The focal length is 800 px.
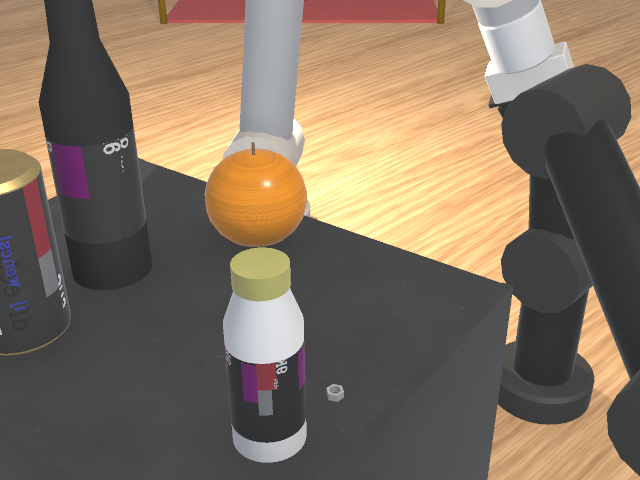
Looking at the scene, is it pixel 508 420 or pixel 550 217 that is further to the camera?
pixel 508 420

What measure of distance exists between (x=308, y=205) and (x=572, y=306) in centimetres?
48.0

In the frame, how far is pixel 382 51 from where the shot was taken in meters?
1.883

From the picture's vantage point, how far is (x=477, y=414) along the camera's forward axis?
0.612 m

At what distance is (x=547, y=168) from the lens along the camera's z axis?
685 mm

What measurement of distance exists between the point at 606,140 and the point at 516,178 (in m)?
0.650

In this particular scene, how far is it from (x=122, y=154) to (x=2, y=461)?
211 mm

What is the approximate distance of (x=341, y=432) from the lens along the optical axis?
46.3 cm

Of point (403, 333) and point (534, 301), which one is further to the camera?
point (534, 301)

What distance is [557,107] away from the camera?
66.1 centimetres

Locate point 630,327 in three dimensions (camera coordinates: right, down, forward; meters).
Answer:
(0.216, 0.061, 0.558)

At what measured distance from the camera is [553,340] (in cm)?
78.0

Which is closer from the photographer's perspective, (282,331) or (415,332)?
(282,331)

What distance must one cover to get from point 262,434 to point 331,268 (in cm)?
20.4

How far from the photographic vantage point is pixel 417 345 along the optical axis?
532 millimetres

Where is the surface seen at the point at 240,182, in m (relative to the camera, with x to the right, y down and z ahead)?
(-0.059, -0.043, 0.600)

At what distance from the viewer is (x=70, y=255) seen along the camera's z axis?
0.591m
